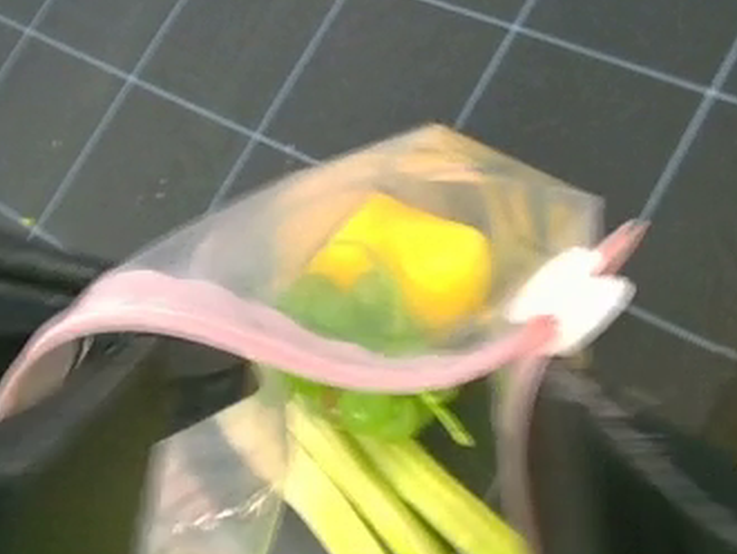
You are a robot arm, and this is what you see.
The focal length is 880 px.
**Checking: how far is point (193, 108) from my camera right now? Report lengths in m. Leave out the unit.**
0.50

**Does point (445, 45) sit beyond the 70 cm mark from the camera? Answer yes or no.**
No

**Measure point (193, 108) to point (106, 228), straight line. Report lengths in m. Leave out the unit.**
0.09

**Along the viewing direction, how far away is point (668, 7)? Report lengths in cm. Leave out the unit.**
42

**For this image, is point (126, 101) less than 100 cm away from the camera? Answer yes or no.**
Yes

